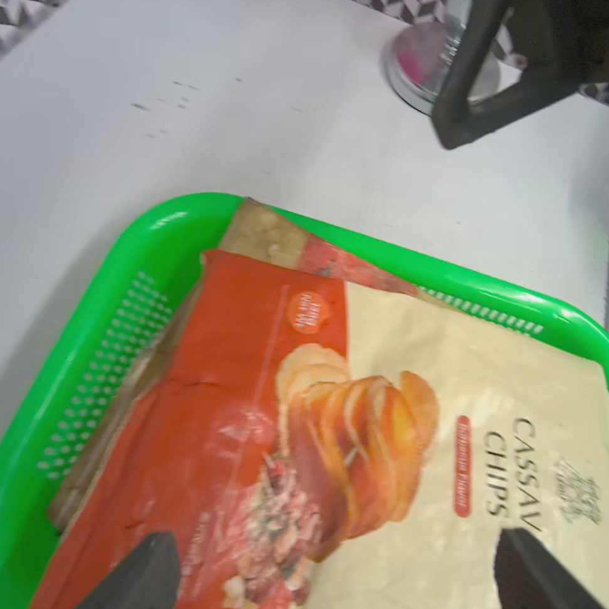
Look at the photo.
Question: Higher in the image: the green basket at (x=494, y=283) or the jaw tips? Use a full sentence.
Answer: The green basket at (x=494, y=283) is higher in the image.

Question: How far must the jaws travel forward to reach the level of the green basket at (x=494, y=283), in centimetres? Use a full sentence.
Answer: The axial distance from the jaws to the green basket at (x=494, y=283) is 21.2cm.

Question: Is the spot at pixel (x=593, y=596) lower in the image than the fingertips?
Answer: Yes.

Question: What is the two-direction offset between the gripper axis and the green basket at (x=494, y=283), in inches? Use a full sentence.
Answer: The alignment correction needed for the green basket at (x=494, y=283) in the gripper's frame is 5.4in right and 1.8in down.

